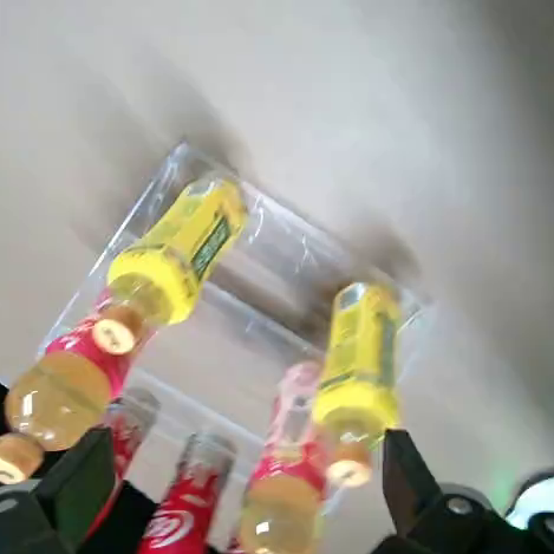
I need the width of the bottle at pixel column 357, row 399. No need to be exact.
6 cm wide.
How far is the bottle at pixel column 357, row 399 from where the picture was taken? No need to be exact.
About 35 cm.
